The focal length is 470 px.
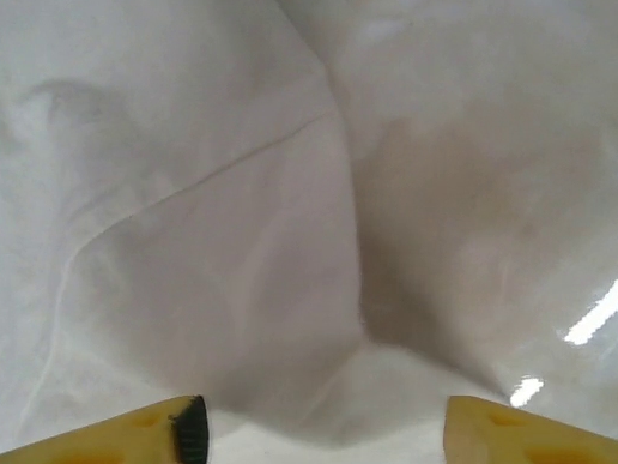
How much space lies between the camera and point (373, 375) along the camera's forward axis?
14.2 cm

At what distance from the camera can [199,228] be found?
0.149 meters

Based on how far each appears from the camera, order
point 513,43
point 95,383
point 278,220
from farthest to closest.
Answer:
1. point 95,383
2. point 278,220
3. point 513,43

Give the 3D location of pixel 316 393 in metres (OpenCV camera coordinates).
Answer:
(0.002, 0.051, 0.147)

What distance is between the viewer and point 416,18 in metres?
0.126

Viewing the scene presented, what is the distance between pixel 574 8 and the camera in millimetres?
116

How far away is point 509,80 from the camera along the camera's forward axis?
122 millimetres

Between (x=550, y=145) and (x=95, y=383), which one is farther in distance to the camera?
(x=95, y=383)

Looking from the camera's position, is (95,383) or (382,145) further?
(95,383)

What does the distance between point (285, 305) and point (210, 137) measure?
0.184 feet

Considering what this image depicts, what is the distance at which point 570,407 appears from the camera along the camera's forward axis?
12.9cm

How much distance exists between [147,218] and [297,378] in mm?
70

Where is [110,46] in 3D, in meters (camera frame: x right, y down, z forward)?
(-0.061, -0.058, 0.148)

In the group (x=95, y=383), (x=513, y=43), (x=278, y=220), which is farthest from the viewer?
(x=95, y=383)

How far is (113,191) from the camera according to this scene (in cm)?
15.5

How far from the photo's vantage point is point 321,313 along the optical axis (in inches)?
5.62

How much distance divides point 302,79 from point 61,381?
0.135m

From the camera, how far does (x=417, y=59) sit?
127 mm

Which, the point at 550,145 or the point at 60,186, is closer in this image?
the point at 550,145

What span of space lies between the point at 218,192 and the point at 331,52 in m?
0.053

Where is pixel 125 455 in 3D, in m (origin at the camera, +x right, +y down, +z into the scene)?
(-0.027, 0.033, 0.070)

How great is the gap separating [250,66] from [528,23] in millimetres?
76

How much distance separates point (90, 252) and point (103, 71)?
5.9cm
